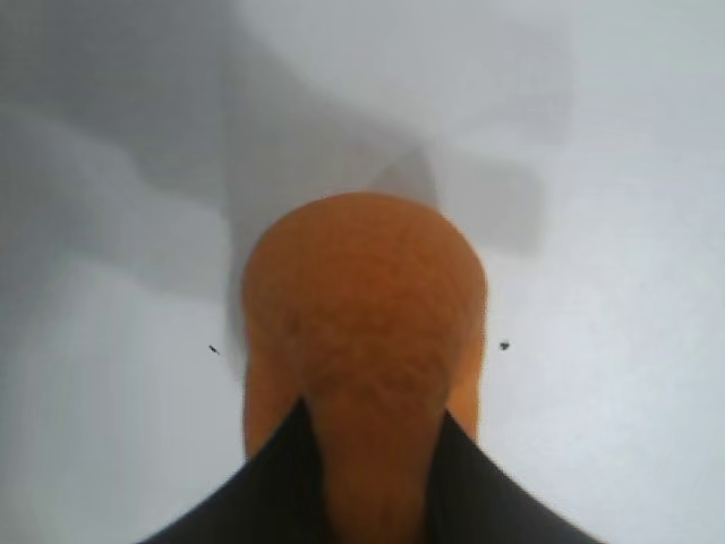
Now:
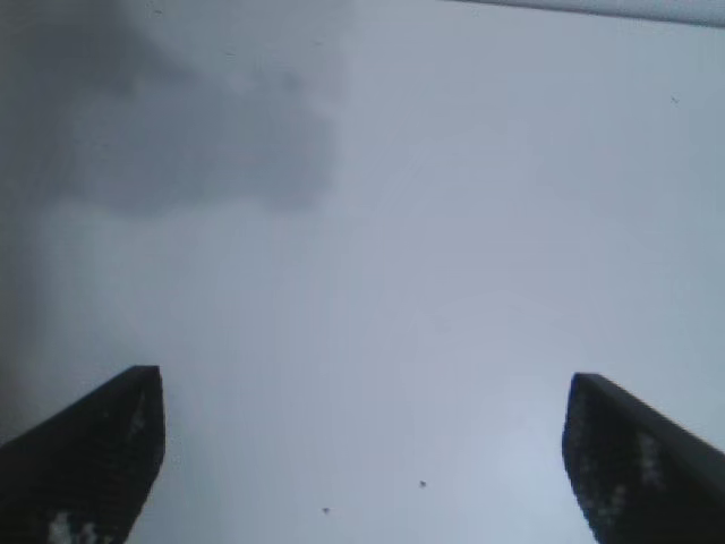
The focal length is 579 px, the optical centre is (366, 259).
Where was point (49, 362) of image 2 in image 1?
out of view
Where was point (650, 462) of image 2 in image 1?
on the gripper
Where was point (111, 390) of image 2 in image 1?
on the gripper
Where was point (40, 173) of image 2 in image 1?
out of view
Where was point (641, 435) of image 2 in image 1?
on the gripper
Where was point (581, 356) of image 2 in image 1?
out of view
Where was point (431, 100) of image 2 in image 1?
out of view
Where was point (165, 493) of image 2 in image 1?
out of view
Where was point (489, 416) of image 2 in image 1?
[479, 97]
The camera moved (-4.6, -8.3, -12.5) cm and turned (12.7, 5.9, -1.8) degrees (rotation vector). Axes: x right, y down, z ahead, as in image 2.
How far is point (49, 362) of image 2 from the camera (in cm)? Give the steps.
Same point in image 1: out of view, so can't triangulate
Depth by eye: about 28.2 cm
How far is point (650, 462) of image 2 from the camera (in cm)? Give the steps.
Same point in image 1: it moves with the camera, so can't triangulate
Depth by eye: about 9.2 cm
